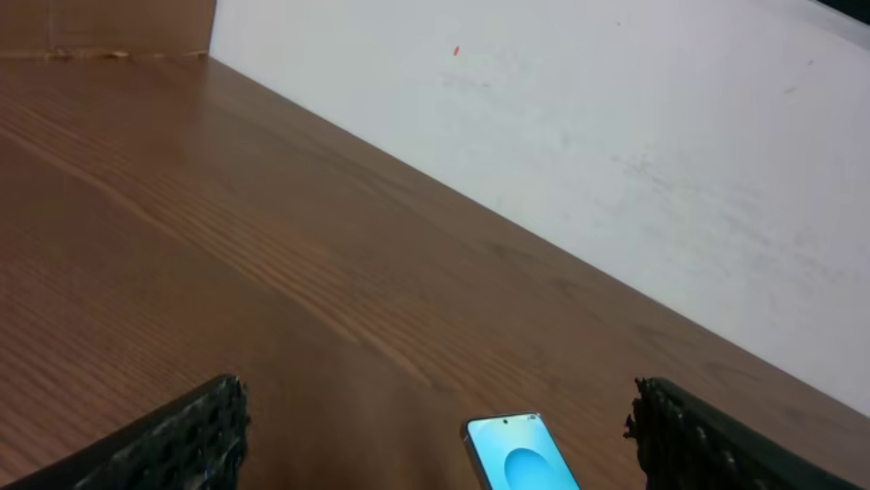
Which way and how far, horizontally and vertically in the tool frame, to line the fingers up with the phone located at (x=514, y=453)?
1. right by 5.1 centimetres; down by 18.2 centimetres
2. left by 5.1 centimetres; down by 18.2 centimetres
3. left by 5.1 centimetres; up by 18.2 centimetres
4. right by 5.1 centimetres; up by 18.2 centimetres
1
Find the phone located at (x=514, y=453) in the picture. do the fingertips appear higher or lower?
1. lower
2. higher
2
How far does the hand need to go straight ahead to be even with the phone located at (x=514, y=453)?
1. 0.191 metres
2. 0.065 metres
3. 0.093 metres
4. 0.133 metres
4
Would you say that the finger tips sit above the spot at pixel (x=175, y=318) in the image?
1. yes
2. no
2
